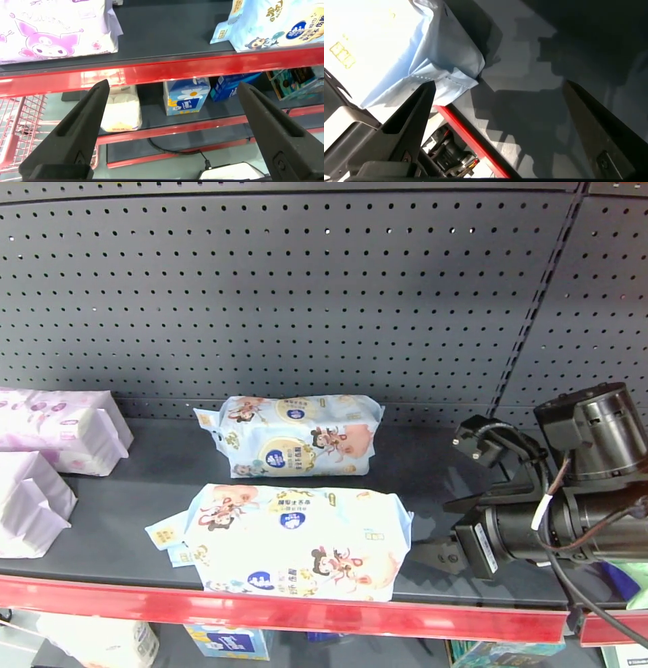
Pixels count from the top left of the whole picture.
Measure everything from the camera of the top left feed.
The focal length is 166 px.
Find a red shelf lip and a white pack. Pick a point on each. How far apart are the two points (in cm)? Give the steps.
Red shelf lip: at (167, 73), depth ≈ 30.2 cm
White pack: at (121, 111), depth ≈ 54.6 cm
Gap across the image ≈ 16.7 cm
Depth gap = 54.6 - 30.2 = 24.4 cm
Distance = √(gap across the image² + depth gap²) = √(16.7² + 24.4²) = 29.6 cm
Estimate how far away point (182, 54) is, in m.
0.298
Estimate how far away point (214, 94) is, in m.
0.696
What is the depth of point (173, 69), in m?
0.300
